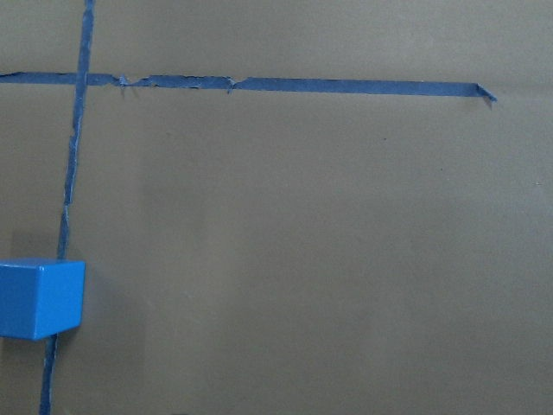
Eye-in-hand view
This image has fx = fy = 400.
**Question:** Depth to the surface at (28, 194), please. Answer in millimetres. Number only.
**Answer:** 330

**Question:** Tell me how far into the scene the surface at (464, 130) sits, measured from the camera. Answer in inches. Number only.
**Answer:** 11.2

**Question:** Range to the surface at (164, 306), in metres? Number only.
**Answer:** 0.308

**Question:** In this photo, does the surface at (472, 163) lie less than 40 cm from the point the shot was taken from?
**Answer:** Yes.

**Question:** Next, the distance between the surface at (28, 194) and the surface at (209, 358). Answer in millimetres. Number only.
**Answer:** 200

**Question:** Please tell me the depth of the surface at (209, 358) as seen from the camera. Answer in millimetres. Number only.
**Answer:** 301

